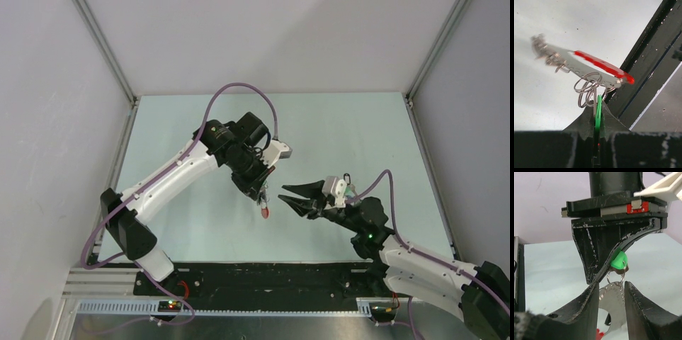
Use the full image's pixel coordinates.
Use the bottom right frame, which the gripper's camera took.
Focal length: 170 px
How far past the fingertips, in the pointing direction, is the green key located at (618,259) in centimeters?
4.7
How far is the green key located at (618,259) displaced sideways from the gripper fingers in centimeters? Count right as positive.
+0.8
